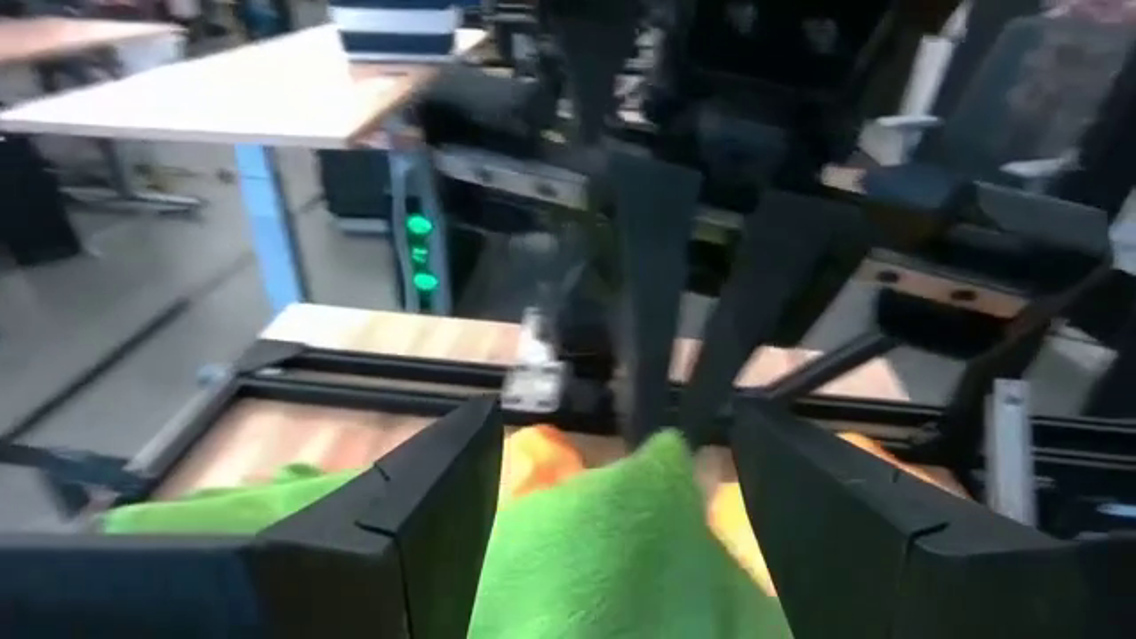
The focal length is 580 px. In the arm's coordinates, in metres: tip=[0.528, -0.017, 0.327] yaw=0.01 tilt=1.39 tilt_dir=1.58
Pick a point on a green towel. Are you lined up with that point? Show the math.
Green towel: pixel (622, 508)
Going straight down, the gripper lands at: (620, 477)
Offset right in the image: about 0.000 m
Offset up in the image: about -0.005 m
Image right, in the arm's axes = (cos(yaw), sin(yaw)) = (cos(0.01), sin(0.01)) = (1.000, 0.010)
Image up, in the arm's axes = (-sin(yaw), cos(yaw)) = (-0.010, 1.000)
Move = offset right * image right + offset up * image up = 0.000 * (1.000, 0.010) + (-0.005) * (-0.010, 1.000) = (0.000, -0.005) m
New position = tip + move = (0.528, -0.017) + (0.000, -0.005) = (0.528, -0.022) m
Length of the move = sqrt(0.000^2 + (-0.005)^2) = 0.005 m
Lined up (within 0.02 m)? 0.005 < 0.02, so yes
